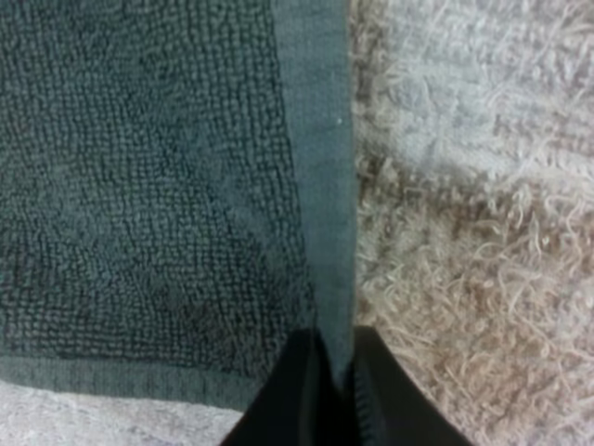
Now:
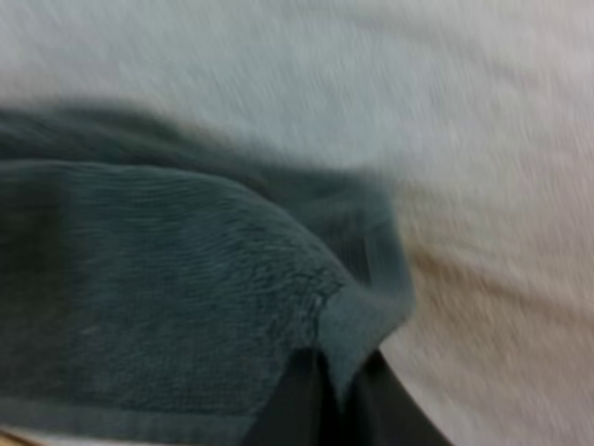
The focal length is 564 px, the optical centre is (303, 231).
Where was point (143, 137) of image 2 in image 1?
out of view
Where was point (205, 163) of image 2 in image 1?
out of view
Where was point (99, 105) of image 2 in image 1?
out of view
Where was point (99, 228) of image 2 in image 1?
out of view
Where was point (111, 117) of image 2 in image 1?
out of view
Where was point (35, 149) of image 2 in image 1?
out of view
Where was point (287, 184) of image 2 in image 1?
out of view
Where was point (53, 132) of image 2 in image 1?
out of view
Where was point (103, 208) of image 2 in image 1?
out of view
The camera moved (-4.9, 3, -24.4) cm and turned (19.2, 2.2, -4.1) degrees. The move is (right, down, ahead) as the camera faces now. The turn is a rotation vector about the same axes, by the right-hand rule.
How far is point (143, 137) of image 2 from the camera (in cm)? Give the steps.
Same point in image 1: out of view, so can't triangulate
Estimated depth ≈ 35.8 cm
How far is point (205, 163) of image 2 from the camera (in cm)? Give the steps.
Same point in image 1: out of view, so can't triangulate
Estimated depth ≈ 35.3 cm
